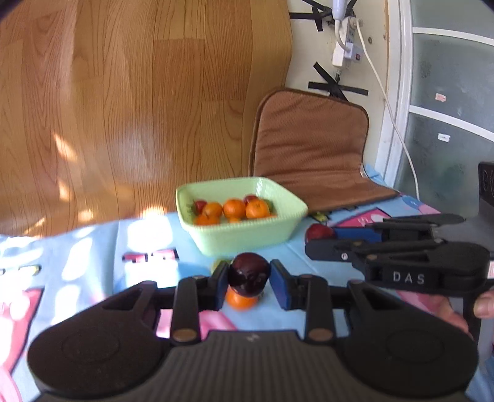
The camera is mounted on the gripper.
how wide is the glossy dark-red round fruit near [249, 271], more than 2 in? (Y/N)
N.

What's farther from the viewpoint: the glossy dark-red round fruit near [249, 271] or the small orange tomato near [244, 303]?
small orange tomato

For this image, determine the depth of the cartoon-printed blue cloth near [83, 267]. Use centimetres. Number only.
24.4

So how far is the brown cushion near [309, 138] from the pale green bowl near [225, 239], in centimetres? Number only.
34.8

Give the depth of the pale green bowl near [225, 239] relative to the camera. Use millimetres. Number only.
276

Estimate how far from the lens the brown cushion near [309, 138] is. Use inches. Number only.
19.9

